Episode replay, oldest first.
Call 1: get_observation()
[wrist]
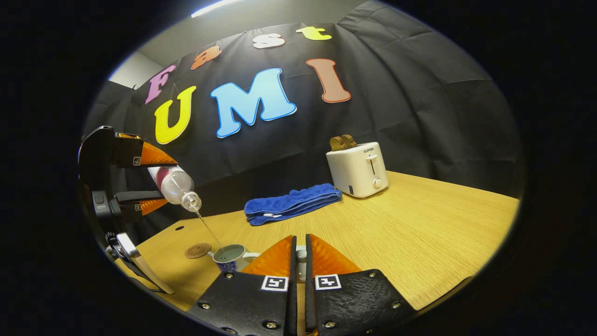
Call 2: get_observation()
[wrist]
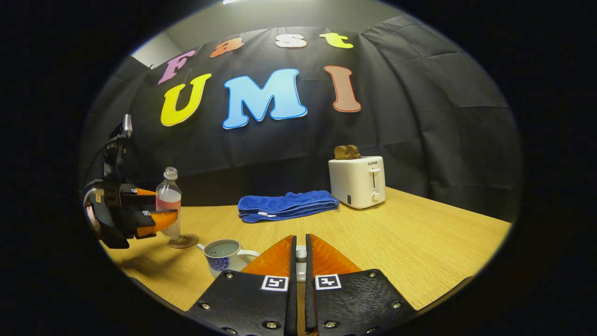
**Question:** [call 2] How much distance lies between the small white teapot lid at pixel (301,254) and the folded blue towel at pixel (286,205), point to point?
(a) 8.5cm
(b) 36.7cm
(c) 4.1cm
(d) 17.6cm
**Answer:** (b)

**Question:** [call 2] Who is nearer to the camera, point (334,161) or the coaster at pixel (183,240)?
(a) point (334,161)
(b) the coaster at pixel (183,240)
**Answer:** (b)

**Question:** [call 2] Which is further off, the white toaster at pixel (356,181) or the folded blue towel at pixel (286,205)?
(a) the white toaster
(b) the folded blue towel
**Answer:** (b)

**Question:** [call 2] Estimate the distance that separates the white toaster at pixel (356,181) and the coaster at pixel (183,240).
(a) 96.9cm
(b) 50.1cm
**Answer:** (b)

